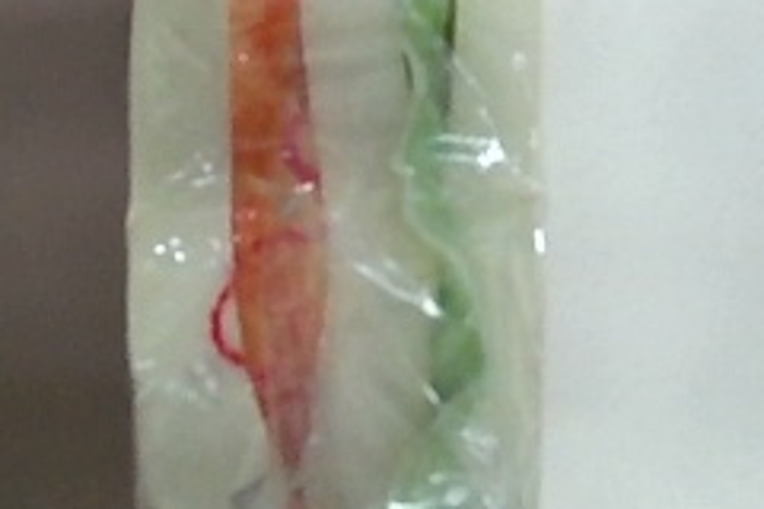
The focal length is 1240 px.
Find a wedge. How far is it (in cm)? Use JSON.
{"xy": [332, 256], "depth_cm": 10.3}
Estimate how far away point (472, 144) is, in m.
0.11
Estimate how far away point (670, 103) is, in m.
0.32
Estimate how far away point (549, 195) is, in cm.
32.0
